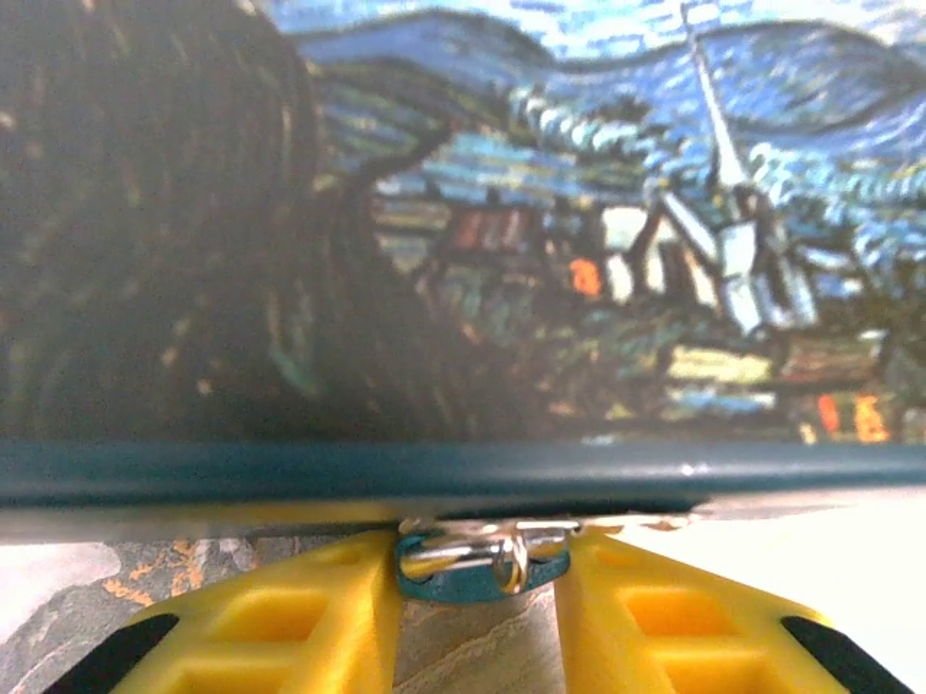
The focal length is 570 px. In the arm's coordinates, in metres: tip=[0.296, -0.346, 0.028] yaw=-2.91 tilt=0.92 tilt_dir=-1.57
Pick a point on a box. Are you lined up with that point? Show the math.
Box: pixel (478, 470)
Spot straight below the gripper: (471, 557)
Offset right in the picture ~ -0.011 m
Offset up in the picture ~ 0.005 m
Picture right, in the arm's axes = (cos(yaw), sin(yaw)) = (cos(-2.91), sin(-2.91)) = (-0.973, -0.230)
Picture up, in the arm's axes = (-sin(yaw), cos(yaw)) = (0.230, -0.973)
Move = offset right * picture right + offset up * picture up = -0.011 * (-0.973, -0.230) + 0.005 * (0.230, -0.973) = (0.012, -0.002) m
Target = tip + move = (0.296, -0.346) + (0.012, -0.002) = (0.308, -0.348) m
Length of the move = sqrt(0.012**2 + (-0.002)**2) = 0.012 m
Lined up (within 0.02 m)? 0.012 < 0.02, so yes
